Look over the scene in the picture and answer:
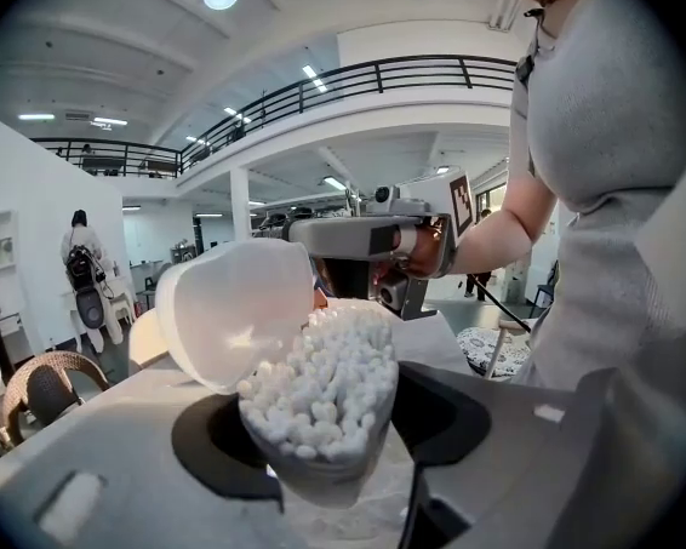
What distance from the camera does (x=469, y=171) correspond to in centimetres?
386.0

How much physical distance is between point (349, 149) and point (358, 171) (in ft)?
4.057

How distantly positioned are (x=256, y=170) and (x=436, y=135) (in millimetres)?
3670

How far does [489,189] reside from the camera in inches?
166.24

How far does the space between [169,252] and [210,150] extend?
118.94 inches

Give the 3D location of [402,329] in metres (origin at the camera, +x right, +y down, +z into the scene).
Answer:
(0.171, 0.154, 0.499)

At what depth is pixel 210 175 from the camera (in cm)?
295.7

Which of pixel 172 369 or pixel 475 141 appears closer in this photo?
pixel 172 369

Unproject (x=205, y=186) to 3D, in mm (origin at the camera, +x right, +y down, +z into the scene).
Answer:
(-3256, -2133, 3461)

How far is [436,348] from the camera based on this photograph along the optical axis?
1.313ft

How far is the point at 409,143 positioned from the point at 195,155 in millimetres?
4848

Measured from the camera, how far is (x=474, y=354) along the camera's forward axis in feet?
2.413

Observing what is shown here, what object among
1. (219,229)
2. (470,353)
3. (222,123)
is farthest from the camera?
(219,229)

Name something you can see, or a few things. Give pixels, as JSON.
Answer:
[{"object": "cotton swab container", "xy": [321, 394]}]

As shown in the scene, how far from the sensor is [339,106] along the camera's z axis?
6.553ft

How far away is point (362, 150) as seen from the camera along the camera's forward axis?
317.0 centimetres

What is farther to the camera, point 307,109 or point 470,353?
point 307,109

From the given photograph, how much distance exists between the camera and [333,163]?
337.0cm
